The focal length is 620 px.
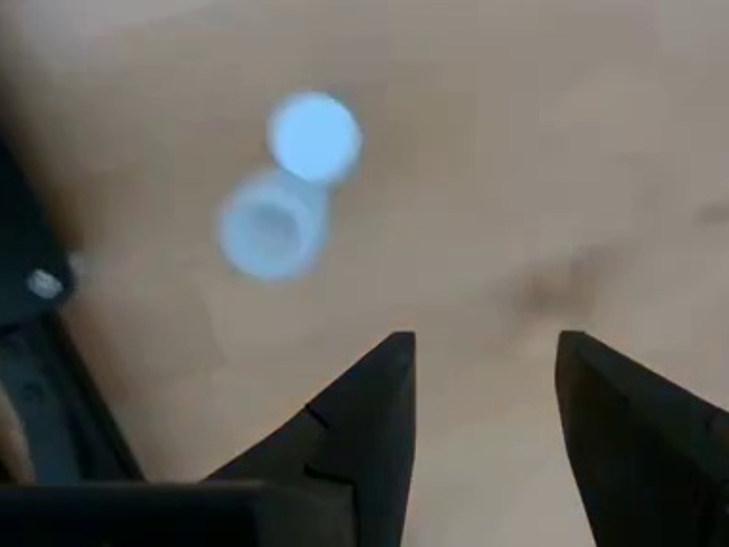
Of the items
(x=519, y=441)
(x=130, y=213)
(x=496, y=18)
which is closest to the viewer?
(x=496, y=18)

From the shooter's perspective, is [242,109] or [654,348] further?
[654,348]

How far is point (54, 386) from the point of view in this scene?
0.860 feet

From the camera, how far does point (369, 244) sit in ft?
0.861

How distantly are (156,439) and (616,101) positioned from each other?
25.1 cm

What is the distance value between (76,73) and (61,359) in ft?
0.380

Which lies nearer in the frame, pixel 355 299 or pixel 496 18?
pixel 496 18

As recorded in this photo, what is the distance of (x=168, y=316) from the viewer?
0.896 ft

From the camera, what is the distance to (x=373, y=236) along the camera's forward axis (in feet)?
0.858

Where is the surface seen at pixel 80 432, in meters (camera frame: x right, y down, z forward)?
(-0.118, 0.066, 0.271)

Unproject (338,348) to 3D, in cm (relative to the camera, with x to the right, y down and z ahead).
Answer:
(-1.1, 3.3, 27.7)

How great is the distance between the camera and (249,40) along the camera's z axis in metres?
0.239

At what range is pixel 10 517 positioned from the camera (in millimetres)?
37

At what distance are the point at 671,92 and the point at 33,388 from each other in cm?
28.6

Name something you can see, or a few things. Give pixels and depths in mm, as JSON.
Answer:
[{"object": "pale bluish cap", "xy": [293, 185], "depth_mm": 202}]

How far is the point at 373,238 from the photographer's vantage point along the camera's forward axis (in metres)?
0.262

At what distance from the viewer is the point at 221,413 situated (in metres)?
0.287

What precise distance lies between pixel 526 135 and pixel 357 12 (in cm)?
8.3
